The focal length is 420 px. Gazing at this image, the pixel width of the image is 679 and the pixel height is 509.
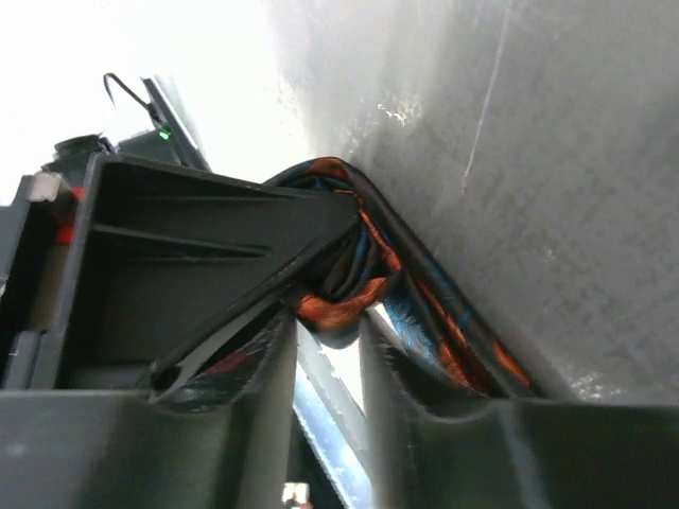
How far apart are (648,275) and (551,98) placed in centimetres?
3.4

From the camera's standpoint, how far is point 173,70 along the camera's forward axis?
35.1 cm

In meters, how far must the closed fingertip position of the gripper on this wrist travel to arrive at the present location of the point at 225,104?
0.17

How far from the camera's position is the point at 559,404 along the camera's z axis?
3.5cm

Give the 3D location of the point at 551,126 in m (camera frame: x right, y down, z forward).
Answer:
(0.037, -0.023, 0.072)

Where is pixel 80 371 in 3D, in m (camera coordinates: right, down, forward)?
(-0.061, 0.027, 0.098)

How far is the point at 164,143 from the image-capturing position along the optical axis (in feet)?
1.48

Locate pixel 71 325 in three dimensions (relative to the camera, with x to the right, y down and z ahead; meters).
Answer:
(-0.063, 0.016, 0.097)

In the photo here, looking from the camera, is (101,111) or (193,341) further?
(101,111)

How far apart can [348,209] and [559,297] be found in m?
0.07

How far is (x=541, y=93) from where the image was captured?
0.07m

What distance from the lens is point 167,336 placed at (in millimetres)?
109

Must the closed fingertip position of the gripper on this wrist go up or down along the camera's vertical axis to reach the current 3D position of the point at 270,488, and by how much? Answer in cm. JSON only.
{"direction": "down", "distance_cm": 1.8}

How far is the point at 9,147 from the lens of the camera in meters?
0.70

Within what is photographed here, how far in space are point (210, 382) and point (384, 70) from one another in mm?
84

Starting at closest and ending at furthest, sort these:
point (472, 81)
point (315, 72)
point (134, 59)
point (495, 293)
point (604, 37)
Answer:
1. point (604, 37)
2. point (472, 81)
3. point (495, 293)
4. point (315, 72)
5. point (134, 59)

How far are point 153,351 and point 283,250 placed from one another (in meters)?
0.05

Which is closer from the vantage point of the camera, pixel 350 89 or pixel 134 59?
pixel 350 89

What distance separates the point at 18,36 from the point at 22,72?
5.4cm

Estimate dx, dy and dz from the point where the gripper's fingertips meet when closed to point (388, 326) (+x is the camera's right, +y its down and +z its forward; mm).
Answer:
(24, 8, 25)

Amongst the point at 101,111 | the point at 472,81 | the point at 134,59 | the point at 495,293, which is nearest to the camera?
the point at 472,81

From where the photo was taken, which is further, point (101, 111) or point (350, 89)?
point (101, 111)

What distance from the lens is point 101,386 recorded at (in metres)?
0.10

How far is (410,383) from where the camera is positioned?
81 mm

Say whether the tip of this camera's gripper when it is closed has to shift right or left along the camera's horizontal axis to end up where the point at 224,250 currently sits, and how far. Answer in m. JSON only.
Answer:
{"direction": "left", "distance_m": 0.030}

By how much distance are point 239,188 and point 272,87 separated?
0.216ft

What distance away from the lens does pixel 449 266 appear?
0.12 metres
